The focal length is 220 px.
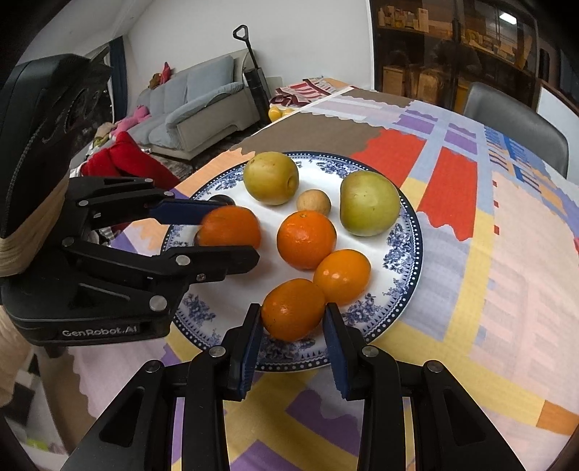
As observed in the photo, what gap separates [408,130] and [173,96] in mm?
2924

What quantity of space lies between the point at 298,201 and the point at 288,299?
95 mm

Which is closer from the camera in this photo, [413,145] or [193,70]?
[413,145]

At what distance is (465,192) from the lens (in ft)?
0.62

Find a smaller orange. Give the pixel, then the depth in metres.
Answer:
[293, 308], 0.103 metres

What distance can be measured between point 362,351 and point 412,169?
226 mm

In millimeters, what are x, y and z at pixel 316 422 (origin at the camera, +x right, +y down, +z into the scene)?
(13, 99, 100)

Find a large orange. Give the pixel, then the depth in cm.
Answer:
(232,226), 13.2 cm

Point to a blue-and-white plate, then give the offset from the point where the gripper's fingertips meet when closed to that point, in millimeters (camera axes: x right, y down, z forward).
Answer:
[405, 236], offset (83, -47, 24)

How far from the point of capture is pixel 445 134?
0.903 feet

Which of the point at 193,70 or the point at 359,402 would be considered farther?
the point at 193,70

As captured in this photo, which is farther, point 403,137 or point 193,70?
point 193,70

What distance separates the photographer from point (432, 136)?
0.27 m

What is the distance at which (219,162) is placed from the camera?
0.900 feet

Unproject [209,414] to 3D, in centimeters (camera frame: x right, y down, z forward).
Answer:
(-2.3, 4.5, 4.6)

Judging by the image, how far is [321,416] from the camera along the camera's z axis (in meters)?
0.10

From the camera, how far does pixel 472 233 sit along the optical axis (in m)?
0.16

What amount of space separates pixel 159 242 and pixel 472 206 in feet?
1.09

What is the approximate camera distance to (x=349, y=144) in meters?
0.27

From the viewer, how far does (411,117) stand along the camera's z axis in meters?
0.32
